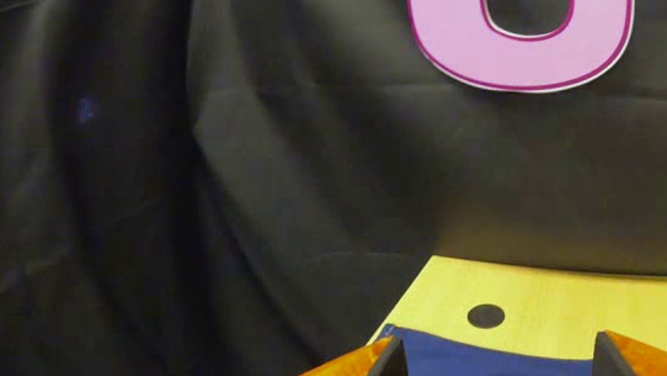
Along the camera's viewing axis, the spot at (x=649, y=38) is 27.5 centimeters out.
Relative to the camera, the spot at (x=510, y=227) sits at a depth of 49.6 centimeters.
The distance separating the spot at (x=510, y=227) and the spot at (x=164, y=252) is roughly 62.5 centimeters.
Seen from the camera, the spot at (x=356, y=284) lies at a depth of 72.8 centimeters.
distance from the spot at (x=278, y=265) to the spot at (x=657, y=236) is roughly 67.0 centimeters
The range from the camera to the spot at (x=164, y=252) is 71.4 centimeters.
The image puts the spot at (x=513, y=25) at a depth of 36.0 centimeters.
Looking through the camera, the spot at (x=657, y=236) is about 36.8 centimeters away.
